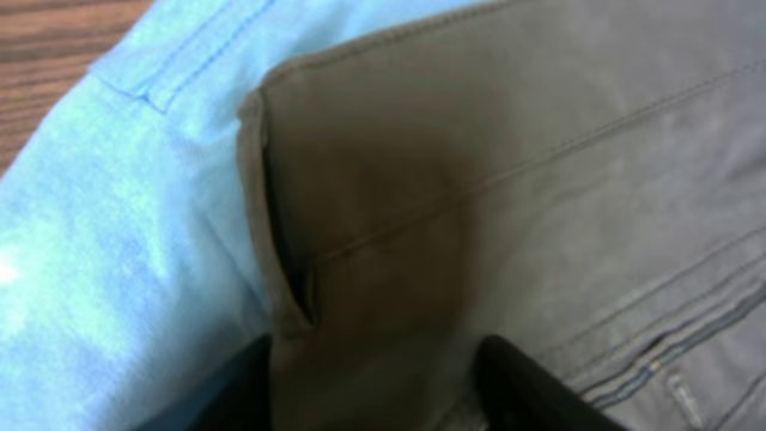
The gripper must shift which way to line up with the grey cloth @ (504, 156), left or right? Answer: right
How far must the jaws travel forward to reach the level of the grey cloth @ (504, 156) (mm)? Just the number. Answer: 28
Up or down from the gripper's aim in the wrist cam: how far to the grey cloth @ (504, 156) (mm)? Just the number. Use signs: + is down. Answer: -42
